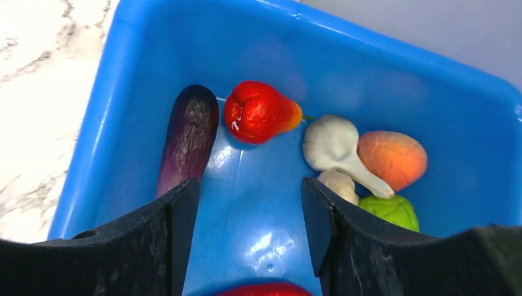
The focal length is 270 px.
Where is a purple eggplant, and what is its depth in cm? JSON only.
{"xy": [194, 114], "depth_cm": 22.7}
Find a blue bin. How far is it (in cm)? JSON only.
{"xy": [214, 43], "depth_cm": 19.8}
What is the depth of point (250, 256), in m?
0.266
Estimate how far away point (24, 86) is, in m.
0.239
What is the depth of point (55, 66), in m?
0.247
